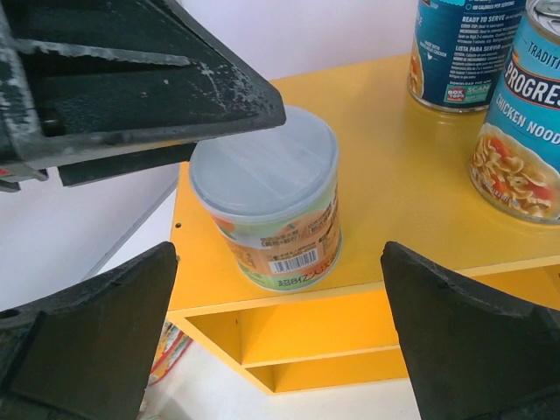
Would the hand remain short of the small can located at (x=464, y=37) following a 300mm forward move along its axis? No
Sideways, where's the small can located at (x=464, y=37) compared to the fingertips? Right: 0.128m
